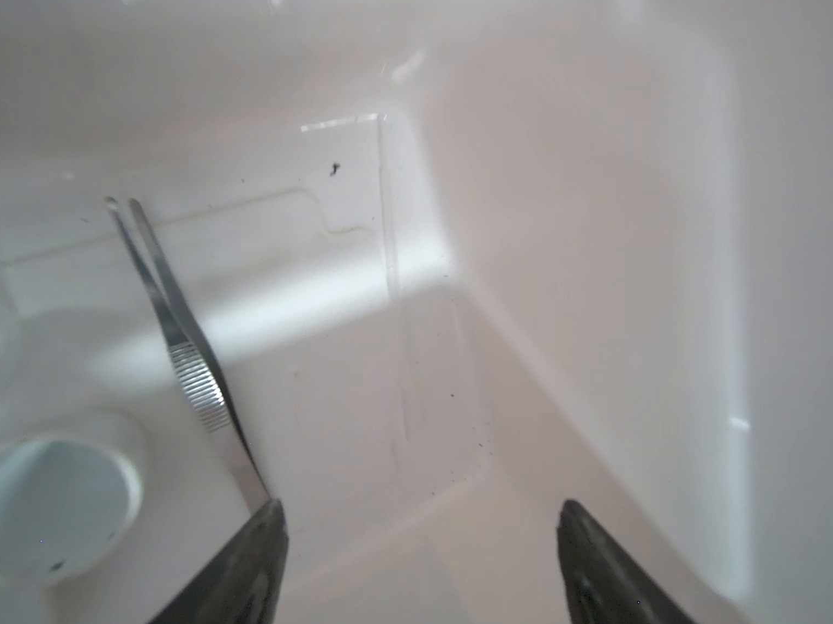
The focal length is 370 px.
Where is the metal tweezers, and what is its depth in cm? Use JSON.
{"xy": [186, 348], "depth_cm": 14.3}
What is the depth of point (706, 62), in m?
0.066
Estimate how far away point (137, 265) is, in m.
0.135
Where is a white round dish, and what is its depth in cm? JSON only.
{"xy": [39, 506], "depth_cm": 11.0}
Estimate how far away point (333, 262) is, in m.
0.159
